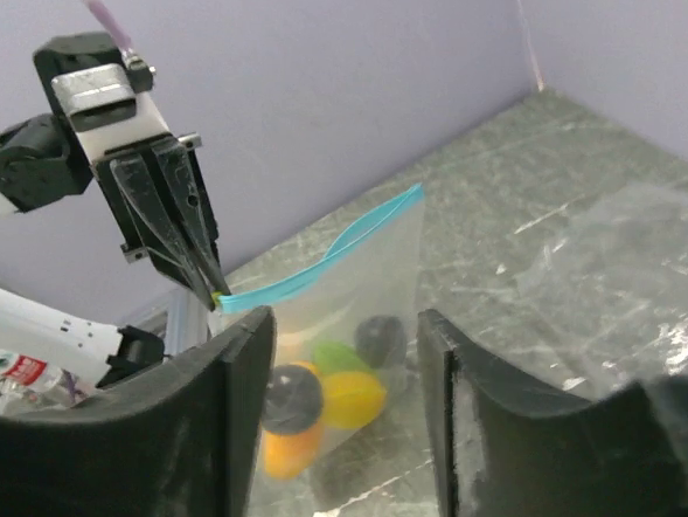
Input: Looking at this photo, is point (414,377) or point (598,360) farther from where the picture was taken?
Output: point (414,377)
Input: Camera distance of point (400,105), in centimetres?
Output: ~81.2cm
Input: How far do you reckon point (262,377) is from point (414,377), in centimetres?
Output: ~43.9cm
